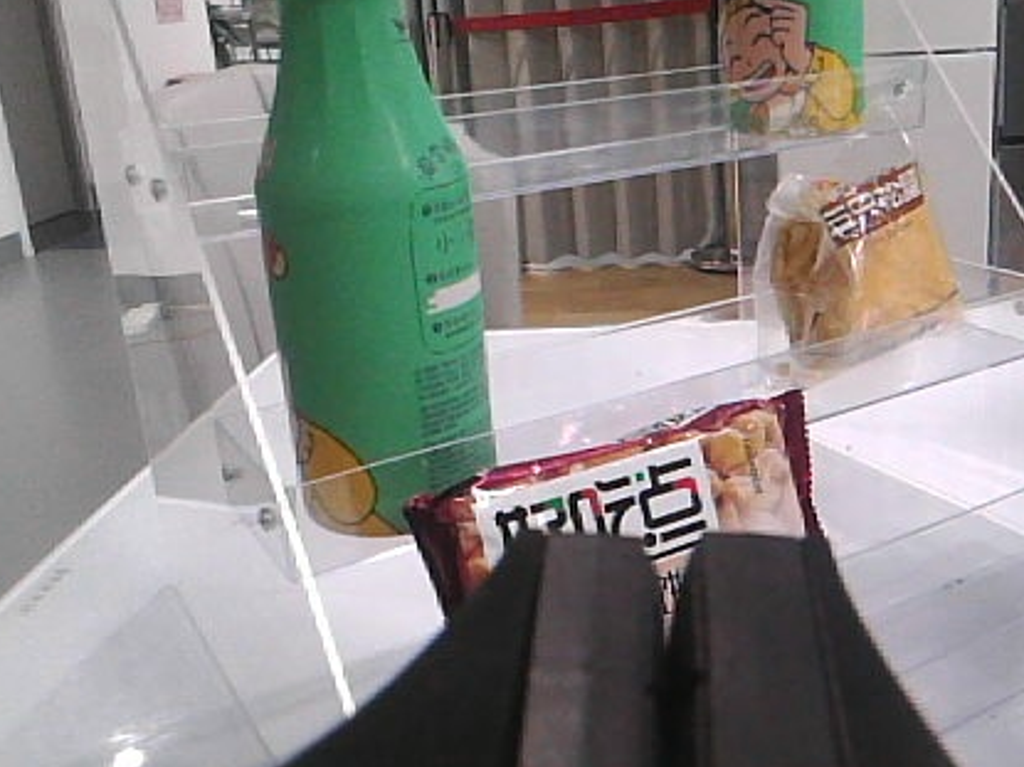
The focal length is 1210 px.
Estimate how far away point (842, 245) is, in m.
0.482
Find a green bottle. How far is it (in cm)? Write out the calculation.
Pixel: (361, 183)
Endpoints: (257, 206), (468, 180)
Size in pixels = √((468 - 257)² + (206 - 180)²) = 213 px
True size ≈ 6.3 cm
Distance = focal length × true size / size in pixels = 1210 × 6.3 / 213 = 35.8 cm
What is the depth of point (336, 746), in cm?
7.9
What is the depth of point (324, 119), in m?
0.357
